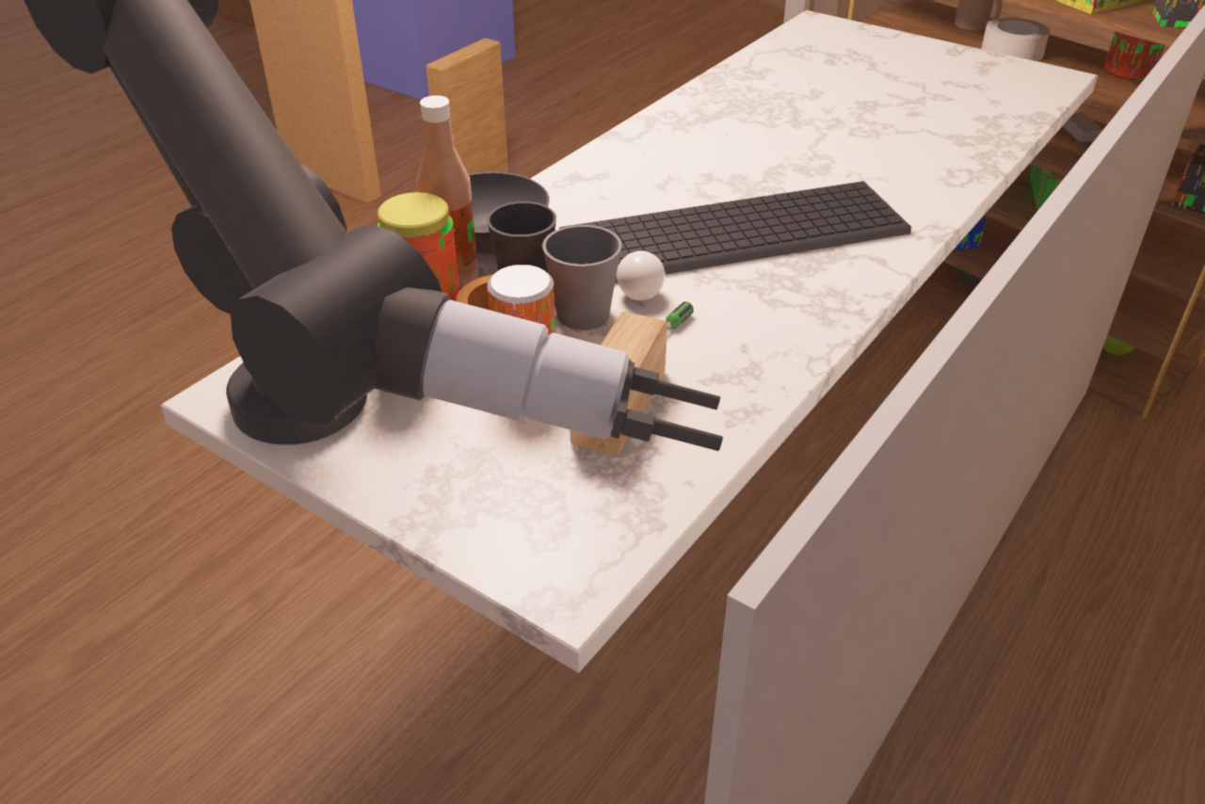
The keyboard at column 758, row 227 and the point at column 592, row 283 are 299 mm apart.
The actual distance between the ball at column 640, row 276 and the cup at column 583, row 282 is close to 88 mm.
Between the cup at column 583, row 282 and the keyboard at column 758, row 227, the one closer to the camera is the cup.
The distance between the lens and the ball at column 640, row 276 is 1207 mm.
